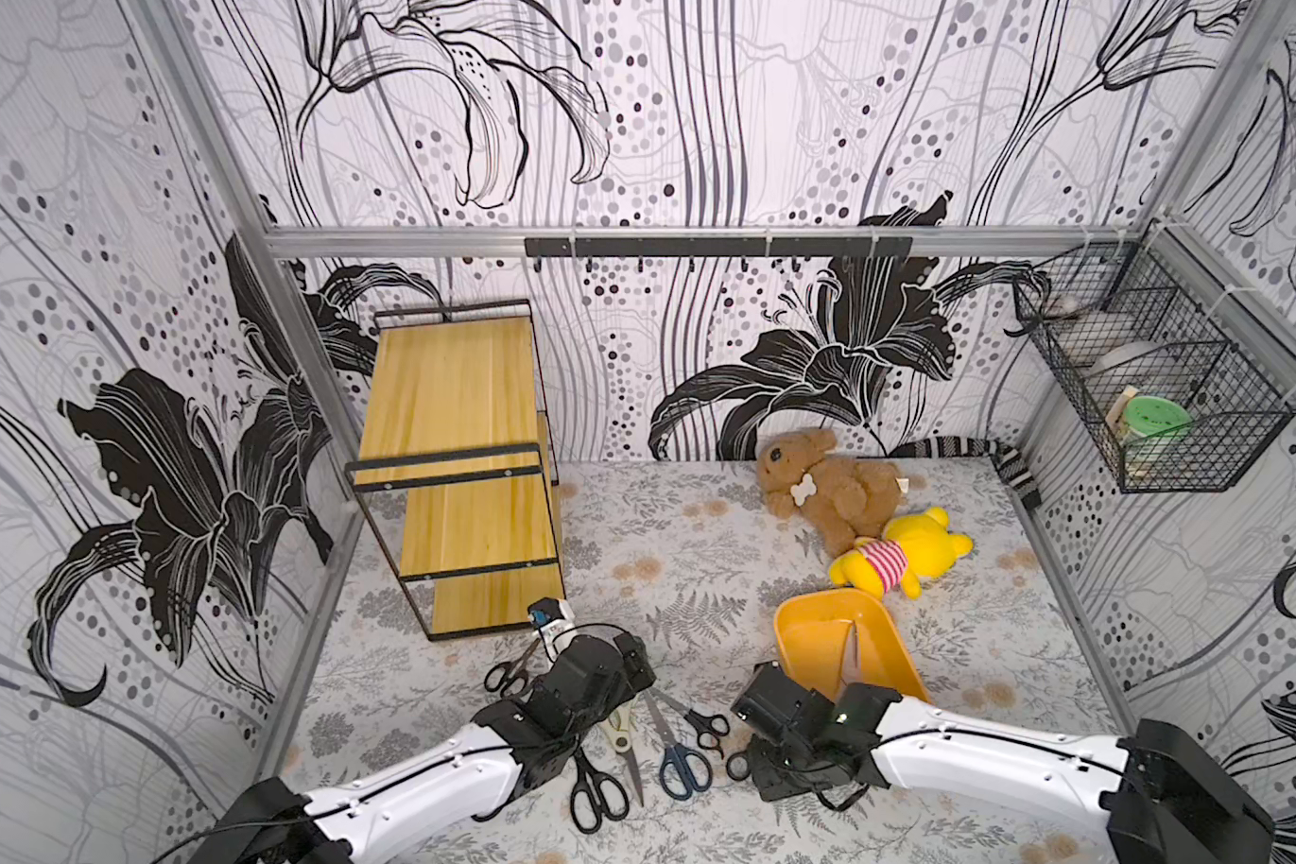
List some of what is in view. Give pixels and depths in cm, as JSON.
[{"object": "yellow plush toy", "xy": [907, 552], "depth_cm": 102.5}, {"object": "striped plush tail", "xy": [927, 446], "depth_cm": 123.8}, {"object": "green lidded container", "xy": [1148, 423], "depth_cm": 79.8}, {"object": "brown teddy bear", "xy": [846, 502], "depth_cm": 103.4}, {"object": "wooden two-tier shelf", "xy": [462, 498], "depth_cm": 95.7}]
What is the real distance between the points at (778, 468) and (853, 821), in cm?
53.3
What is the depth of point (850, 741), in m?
0.589
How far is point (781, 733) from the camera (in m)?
0.672
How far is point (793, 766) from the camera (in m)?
0.700
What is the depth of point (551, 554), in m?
0.892
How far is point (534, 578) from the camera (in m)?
1.068
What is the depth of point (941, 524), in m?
1.072
